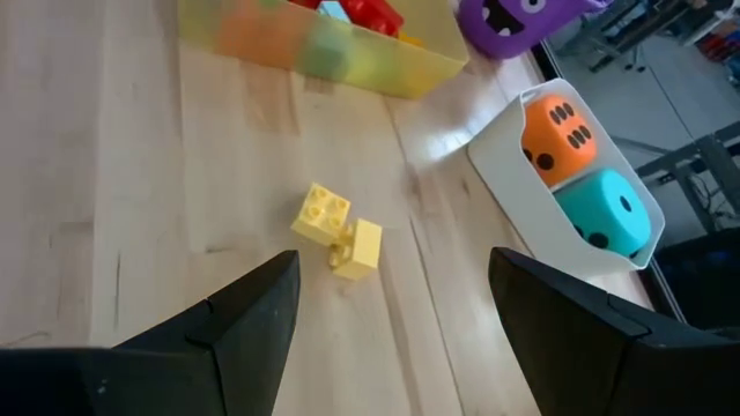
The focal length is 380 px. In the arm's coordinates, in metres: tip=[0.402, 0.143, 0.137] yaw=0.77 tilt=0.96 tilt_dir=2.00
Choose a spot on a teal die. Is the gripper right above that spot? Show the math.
Teal die: pixel (599, 201)
Spot straight below the gripper: (276, 347)
Offset right in the image ≈ 0.266 m
Offset up in the image ≈ 0.139 m
Image right, in the arm's axes = (cos(yaw), sin(yaw)) = (cos(0.77), sin(0.77)) = (0.718, 0.696)
Image up, in the arm's axes = (-sin(yaw), cos(yaw)) = (-0.696, 0.718)
Move = offset right * image right + offset up * image up = 0.266 * (0.718, 0.696) + 0.139 * (-0.696, 0.718) = (0.094, 0.285) m
Goal = tip + move = (0.402, 0.143) + (0.094, 0.285) = (0.496, 0.428) m
Distance to move = sqrt(0.094^2 + 0.285^2) = 0.300 m
Lined up (within 0.02 m)? 0.300 >= 0.02, so no
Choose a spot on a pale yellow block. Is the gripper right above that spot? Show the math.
Pale yellow block: pixel (325, 209)
Spot straight below the gripper: (276, 347)
Offset right in the image ≈ 0.018 m
Offset up in the image ≈ 0.089 m
Image right, in the arm's axes = (cos(yaw), sin(yaw)) = (cos(0.77), sin(0.77)) = (0.718, 0.696)
Image up, in the arm's axes = (-sin(yaw), cos(yaw)) = (-0.696, 0.718)
Move = offset right * image right + offset up * image up = 0.018 * (0.718, 0.696) + 0.089 * (-0.696, 0.718) = (-0.049, 0.076) m
Goal = tip + move = (0.402, 0.143) + (-0.049, 0.076) = (0.353, 0.219) m
Distance to move = sqrt((-0.049)^2 + 0.076^2) = 0.090 m
Lined up (within 0.02 m)? 0.090 >= 0.02, so no
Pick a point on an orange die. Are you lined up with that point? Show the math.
Orange die: pixel (559, 143)
Spot straight below the gripper: (276, 347)
Offset right in the image ≈ 0.227 m
Offset up in the image ≈ 0.191 m
Image right, in the arm's axes = (cos(yaw), sin(yaw)) = (cos(0.77), sin(0.77)) = (0.718, 0.696)
Image up, in the arm's axes = (-sin(yaw), cos(yaw)) = (-0.696, 0.718)
Move = offset right * image right + offset up * image up = 0.227 * (0.718, 0.696) + 0.191 * (-0.696, 0.718) = (0.030, 0.295) m
Goal = tip + move = (0.402, 0.143) + (0.030, 0.295) = (0.432, 0.438) m
Distance to move = sqrt(0.030^2 + 0.295^2) = 0.297 m
Lined up (within 0.02 m)? 0.297 >= 0.02, so no
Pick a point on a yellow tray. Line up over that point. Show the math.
Yellow tray: pixel (268, 32)
Spot straight below the gripper: (276, 347)
Offset right in the image ≈ -0.044 m
Offset up in the image ≈ 0.217 m
Image right, in the arm's axes = (cos(yaw), sin(yaw)) = (cos(0.77), sin(0.77)) = (0.718, 0.696)
Image up, in the arm's axes = (-sin(yaw), cos(yaw)) = (-0.696, 0.718)
Move = offset right * image right + offset up * image up = -0.044 * (0.718, 0.696) + 0.217 * (-0.696, 0.718) = (-0.183, 0.125) m
Goal = tip + move = (0.402, 0.143) + (-0.183, 0.125) = (0.219, 0.268) m
Distance to move = sqrt((-0.183)^2 + 0.125^2) = 0.222 m
Lined up before moving (within 0.02 m)? 0.222 >= 0.02, so no
